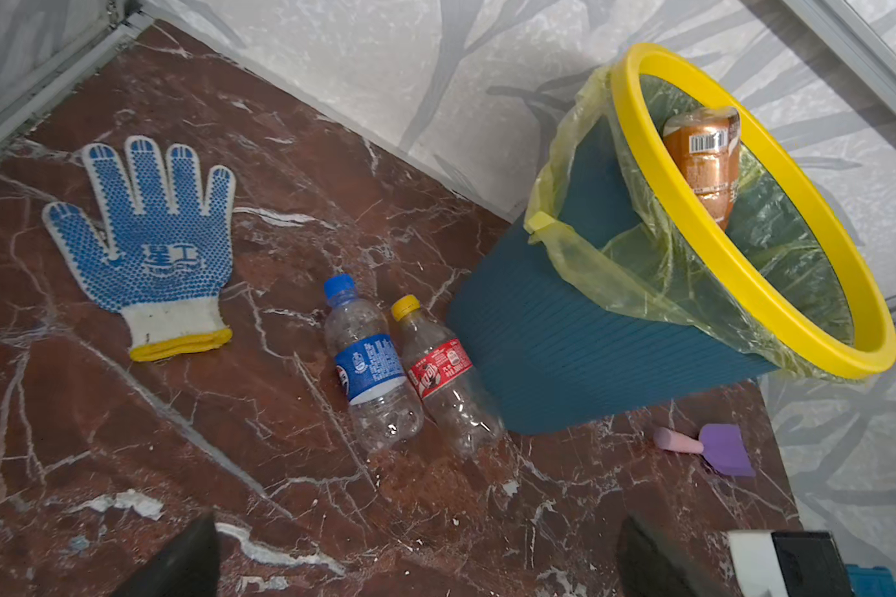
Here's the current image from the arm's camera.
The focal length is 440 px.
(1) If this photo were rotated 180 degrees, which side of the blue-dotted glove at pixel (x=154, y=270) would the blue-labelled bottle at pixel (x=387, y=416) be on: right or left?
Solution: Left.
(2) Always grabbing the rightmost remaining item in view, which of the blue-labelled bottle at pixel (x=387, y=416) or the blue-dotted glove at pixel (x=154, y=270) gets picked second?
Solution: The blue-dotted glove.
